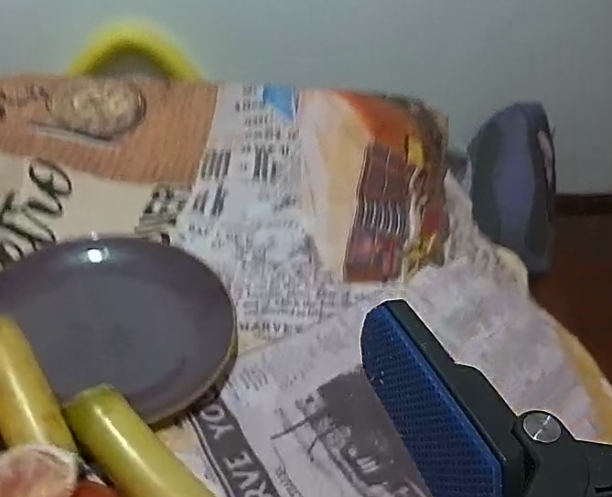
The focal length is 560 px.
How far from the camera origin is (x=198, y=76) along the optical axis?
1.434 metres

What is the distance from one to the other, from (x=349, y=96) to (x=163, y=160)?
0.262 metres

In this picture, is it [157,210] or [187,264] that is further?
[157,210]

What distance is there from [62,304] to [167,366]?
10.3 centimetres

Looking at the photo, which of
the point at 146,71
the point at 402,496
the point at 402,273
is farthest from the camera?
the point at 146,71

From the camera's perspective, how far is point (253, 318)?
43.4 centimetres

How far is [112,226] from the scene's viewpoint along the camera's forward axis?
0.533 meters

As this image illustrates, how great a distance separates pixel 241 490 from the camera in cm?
30.9

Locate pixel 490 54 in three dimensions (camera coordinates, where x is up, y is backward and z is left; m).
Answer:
(0.513, -1.505, -0.559)

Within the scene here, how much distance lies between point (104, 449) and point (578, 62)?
1727 millimetres

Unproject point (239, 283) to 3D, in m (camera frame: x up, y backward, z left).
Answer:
(-0.029, -0.473, 0.055)

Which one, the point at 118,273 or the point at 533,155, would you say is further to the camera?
the point at 533,155

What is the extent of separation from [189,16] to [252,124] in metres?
0.826

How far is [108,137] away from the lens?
64.2 centimetres

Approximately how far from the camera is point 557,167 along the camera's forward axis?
1747 mm

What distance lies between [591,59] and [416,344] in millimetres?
1790

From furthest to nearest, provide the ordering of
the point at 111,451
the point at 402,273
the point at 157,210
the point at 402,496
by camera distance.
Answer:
the point at 157,210
the point at 402,273
the point at 402,496
the point at 111,451

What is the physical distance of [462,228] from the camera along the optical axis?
1.957 feet

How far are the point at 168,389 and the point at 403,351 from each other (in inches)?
10.55

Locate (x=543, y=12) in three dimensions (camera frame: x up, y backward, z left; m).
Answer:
(0.622, -1.457, -0.742)

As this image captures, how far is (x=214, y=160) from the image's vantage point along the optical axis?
2.087 ft

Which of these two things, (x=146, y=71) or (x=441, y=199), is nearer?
(x=441, y=199)

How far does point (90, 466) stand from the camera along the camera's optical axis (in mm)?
291
